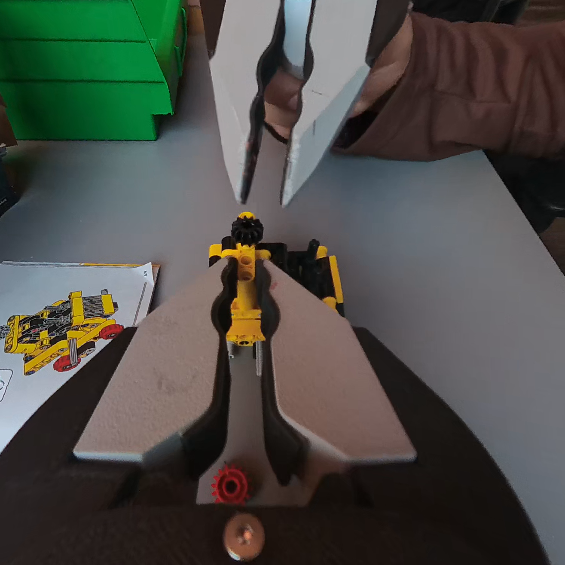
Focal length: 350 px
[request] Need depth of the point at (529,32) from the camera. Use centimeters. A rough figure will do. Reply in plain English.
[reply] The range from the camera to the point at (529,32) is 29cm.
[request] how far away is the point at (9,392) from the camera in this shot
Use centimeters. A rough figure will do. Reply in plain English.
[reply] The point at (9,392) has a depth from the camera of 15cm.
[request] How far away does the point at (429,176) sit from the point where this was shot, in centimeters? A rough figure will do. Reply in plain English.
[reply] The point at (429,176) is at a depth of 29cm.
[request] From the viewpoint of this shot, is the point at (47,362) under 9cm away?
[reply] Nope.
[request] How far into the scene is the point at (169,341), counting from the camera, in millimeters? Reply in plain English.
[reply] The range from the camera to the point at (169,341) is 87mm.
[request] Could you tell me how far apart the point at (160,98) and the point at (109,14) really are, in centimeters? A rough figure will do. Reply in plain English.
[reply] The point at (160,98) and the point at (109,14) are 6cm apart.
